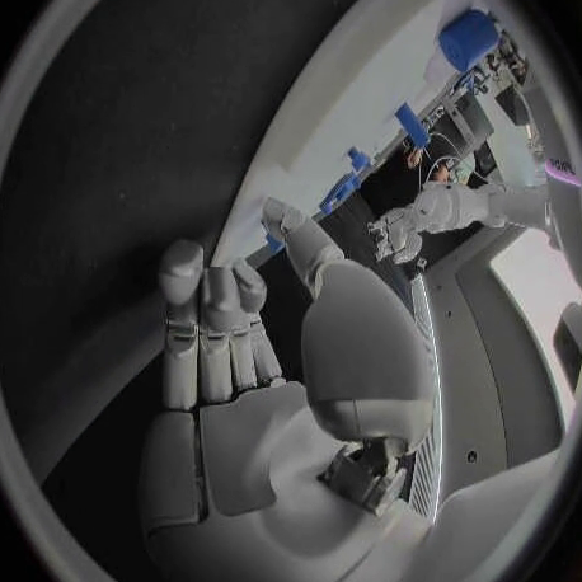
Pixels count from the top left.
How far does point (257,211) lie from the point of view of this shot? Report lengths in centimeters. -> 12.1 centimetres
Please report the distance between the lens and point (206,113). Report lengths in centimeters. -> 4.0 centimetres
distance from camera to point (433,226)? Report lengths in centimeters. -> 34.6 centimetres
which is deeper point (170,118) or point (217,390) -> point (217,390)
